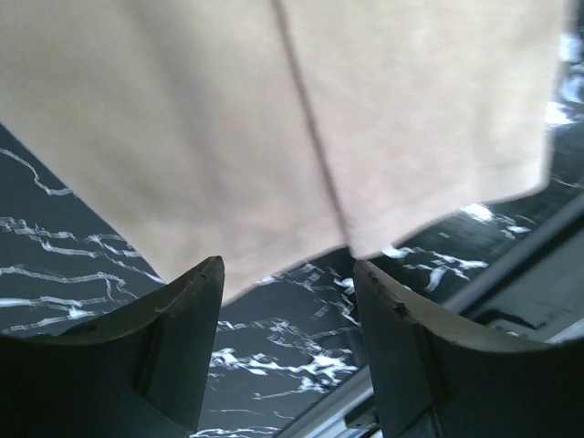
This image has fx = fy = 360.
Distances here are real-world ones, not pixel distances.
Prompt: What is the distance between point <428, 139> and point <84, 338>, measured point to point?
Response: 6 inches.

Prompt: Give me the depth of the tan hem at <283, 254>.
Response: 8 inches.

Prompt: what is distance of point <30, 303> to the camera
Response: 7 inches.

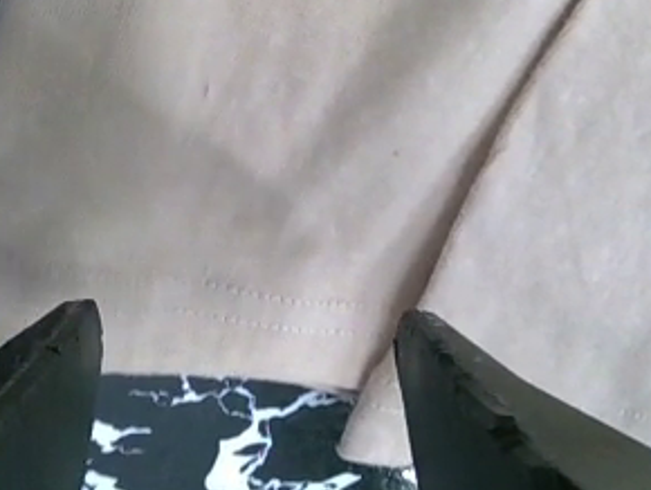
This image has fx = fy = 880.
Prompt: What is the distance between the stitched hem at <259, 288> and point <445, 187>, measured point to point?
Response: 2 inches.

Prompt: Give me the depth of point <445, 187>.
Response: 7 inches.

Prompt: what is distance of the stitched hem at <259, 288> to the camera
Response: 7 inches.

